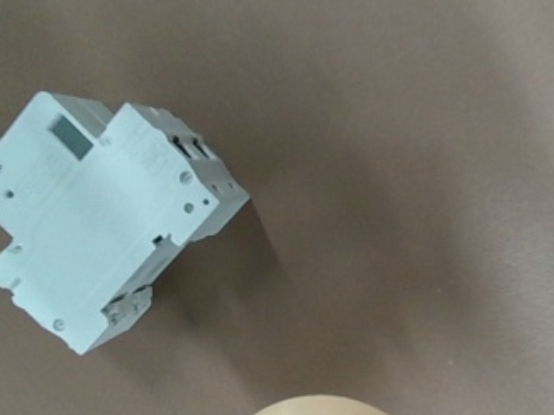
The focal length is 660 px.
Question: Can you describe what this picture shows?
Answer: A pale, boxy plastic device that looks like a circuit breaker lies on a plain brown surface, with the curved edge of a tan object at the bottom.

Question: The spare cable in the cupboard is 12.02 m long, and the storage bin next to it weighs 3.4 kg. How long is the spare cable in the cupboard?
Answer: The spare cable is 12.02 m long.

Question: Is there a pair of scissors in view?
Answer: No, there isn't.

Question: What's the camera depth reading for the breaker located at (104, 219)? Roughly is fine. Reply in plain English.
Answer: The breaker located at (104, 219) sits about 218 mm away.

